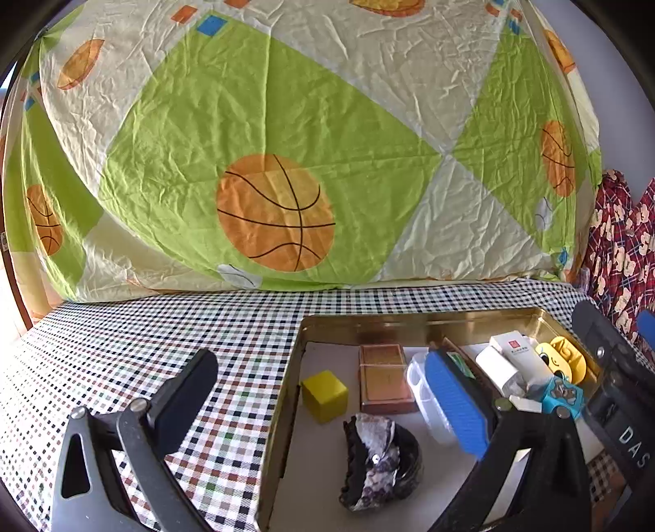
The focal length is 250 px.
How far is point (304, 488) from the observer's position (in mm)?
119

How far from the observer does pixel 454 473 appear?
11.4cm

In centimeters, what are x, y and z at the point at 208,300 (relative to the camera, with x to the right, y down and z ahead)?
(-17.5, 3.3, 36.3)

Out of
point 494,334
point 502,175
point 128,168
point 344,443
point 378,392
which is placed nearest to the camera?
point 344,443

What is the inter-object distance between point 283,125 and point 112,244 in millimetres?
346

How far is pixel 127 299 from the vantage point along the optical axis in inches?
14.38

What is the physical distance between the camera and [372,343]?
237mm

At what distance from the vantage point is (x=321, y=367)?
22.4 centimetres

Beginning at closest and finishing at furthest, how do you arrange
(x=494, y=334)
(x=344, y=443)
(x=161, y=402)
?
1. (x=161, y=402)
2. (x=344, y=443)
3. (x=494, y=334)

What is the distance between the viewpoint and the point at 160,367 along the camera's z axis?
0.23 meters

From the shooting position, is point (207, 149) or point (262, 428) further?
point (207, 149)

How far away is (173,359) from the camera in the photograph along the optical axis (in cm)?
24.3

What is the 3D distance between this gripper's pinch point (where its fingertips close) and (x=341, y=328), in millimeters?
106

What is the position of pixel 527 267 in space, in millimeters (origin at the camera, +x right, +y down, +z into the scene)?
(398, -23, 359)

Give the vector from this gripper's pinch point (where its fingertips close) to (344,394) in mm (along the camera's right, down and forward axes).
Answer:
(18, 49, 38)

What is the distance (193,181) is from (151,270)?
0.587 feet

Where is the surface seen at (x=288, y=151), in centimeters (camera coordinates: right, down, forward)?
(-3.9, -15.7, 27.8)

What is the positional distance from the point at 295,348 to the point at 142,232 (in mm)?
312

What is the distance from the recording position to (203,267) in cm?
35.2

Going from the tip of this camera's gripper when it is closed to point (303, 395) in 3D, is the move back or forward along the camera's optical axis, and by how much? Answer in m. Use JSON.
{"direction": "forward", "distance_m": 0.052}

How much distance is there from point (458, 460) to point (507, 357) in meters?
0.11

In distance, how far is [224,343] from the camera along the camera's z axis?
27.6 cm

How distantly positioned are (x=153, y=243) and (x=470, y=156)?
49.7cm

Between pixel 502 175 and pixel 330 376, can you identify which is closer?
pixel 330 376

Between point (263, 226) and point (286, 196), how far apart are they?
0.161 ft

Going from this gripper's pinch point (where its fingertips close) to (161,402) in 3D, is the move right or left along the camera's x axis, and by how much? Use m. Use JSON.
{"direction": "left", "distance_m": 0.052}

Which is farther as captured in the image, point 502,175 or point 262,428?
point 502,175
